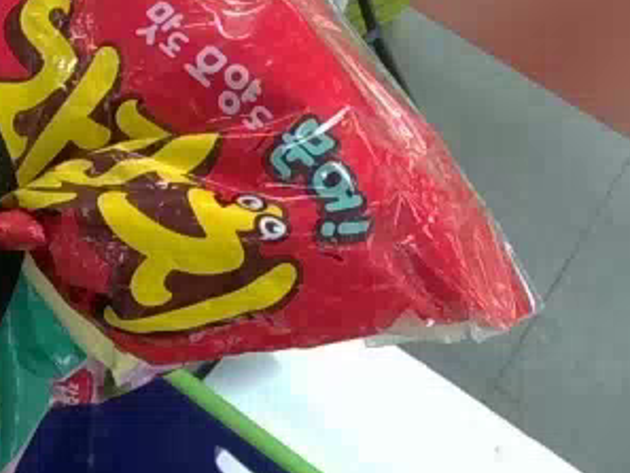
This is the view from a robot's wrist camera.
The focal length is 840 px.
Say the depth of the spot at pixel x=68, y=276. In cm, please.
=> 17 cm
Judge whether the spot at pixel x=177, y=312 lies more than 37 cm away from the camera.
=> No
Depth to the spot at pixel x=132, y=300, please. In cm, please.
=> 17 cm
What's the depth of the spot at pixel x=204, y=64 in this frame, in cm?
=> 19 cm
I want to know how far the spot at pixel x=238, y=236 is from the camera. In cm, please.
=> 17 cm
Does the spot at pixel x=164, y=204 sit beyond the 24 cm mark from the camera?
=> No
